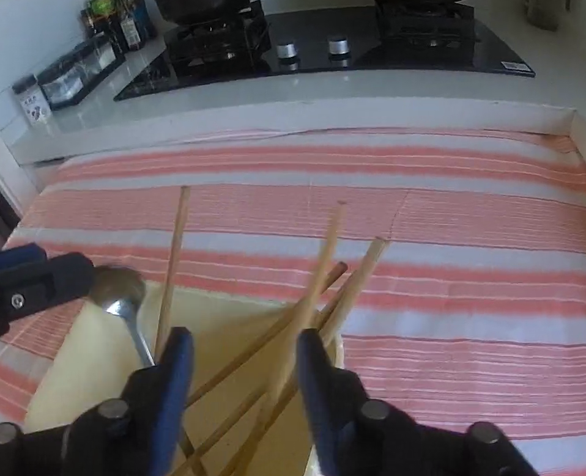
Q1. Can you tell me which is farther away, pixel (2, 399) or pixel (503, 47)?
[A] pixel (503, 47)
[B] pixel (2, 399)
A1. A

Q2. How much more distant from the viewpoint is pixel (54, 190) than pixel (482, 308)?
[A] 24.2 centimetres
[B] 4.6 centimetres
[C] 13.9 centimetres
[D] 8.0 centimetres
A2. A

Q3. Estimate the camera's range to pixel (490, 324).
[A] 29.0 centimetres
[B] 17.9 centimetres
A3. A

